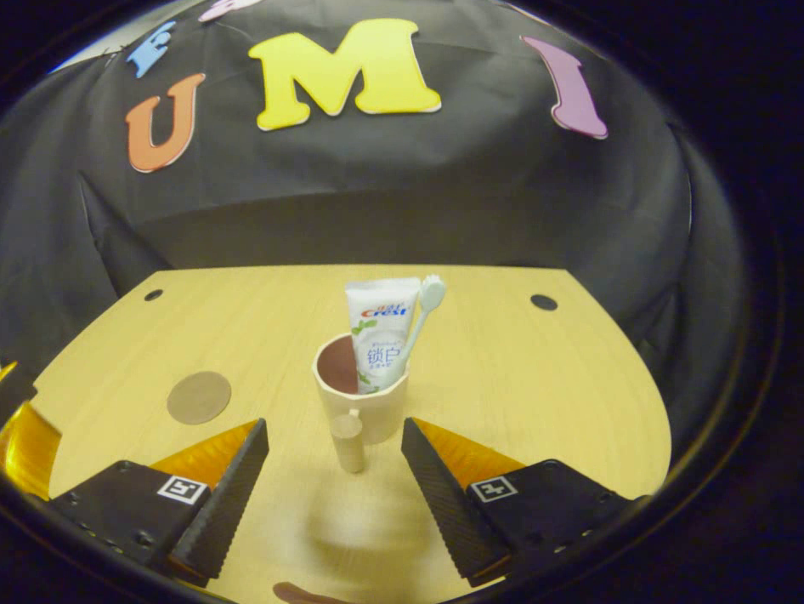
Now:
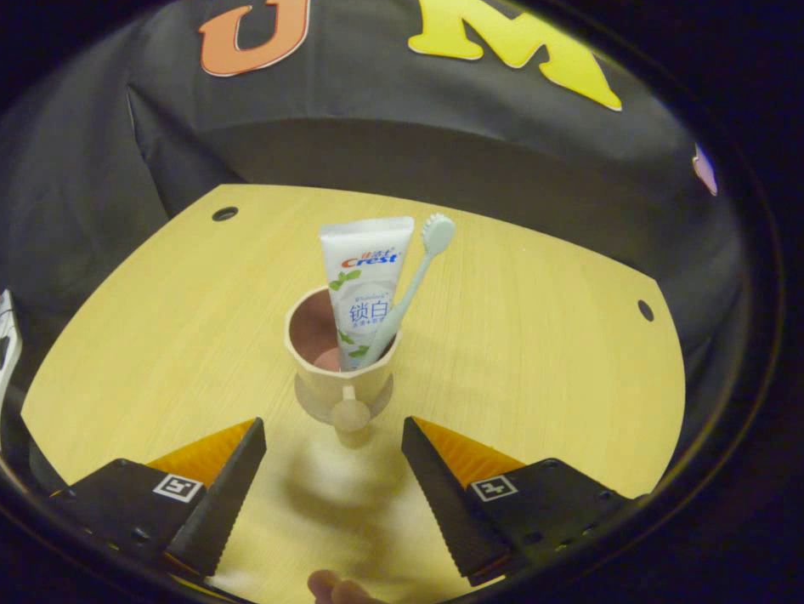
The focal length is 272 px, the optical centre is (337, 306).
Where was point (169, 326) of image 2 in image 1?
[110, 364]
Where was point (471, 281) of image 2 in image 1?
[311, 314]
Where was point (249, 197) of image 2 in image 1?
[172, 281]
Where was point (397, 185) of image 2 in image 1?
[271, 254]
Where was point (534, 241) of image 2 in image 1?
[392, 272]
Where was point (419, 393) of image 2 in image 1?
[245, 393]
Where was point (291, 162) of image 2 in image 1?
[198, 249]
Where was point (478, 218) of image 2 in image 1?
[341, 266]
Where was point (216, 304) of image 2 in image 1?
[138, 350]
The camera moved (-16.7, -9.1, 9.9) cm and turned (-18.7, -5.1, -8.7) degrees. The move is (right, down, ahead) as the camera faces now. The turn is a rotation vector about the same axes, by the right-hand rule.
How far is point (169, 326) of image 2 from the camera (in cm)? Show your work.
Same point in image 1: (110, 364)
Lens distortion: too large to triangulate
Depth by eye ≈ 29.1 cm
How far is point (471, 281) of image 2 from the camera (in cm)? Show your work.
Same point in image 1: (311, 314)
Lens distortion: too large to triangulate
Depth by eye ≈ 32.1 cm
